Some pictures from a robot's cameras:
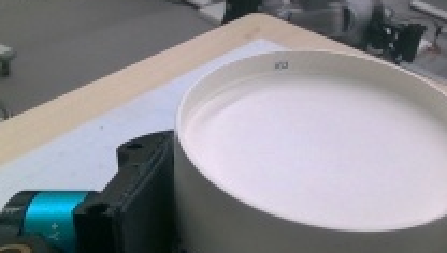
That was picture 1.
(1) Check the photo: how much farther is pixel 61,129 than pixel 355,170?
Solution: That's about 34.1 centimeters.
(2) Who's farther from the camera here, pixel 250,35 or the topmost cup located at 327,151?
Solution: Farther: pixel 250,35
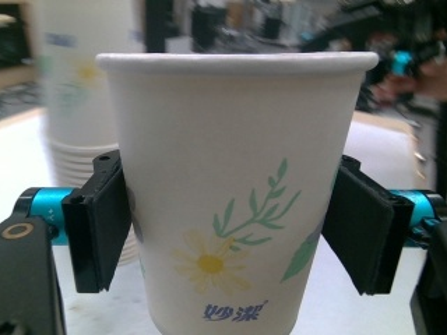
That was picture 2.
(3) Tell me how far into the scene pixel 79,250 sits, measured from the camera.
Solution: I'd say 7.3 centimeters.
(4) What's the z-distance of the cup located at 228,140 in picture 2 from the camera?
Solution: Maybe 6.2 centimeters.
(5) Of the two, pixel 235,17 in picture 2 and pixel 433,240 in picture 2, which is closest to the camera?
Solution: That's pixel 433,240 in picture 2.
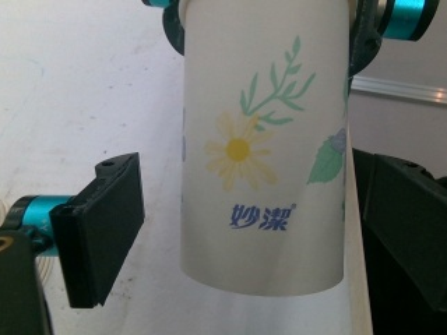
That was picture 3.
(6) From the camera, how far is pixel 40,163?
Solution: It's about 25.8 centimeters away.
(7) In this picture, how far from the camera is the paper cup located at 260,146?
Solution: It's 7.6 centimeters away.
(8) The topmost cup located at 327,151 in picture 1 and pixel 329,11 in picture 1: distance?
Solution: Estimated: 186.8 centimeters.
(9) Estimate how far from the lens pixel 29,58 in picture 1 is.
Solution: That's 176.6 centimeters.
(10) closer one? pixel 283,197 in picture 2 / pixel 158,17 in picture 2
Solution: Pixel 283,197 in picture 2.
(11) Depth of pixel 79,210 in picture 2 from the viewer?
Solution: 7.0 centimeters from the camera.
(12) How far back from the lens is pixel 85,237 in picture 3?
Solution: Estimated at 6.9 centimeters.
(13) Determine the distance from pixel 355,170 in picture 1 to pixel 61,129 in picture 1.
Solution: Roughly 37.9 centimeters.
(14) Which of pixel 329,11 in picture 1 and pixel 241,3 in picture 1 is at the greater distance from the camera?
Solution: Pixel 329,11 in picture 1 is the more distant one.
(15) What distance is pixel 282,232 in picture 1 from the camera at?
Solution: Somewhere near 7.2 centimeters.
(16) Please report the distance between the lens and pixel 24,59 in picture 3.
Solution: Somewhere near 33.9 centimeters.
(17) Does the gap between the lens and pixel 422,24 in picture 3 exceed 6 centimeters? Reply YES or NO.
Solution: YES
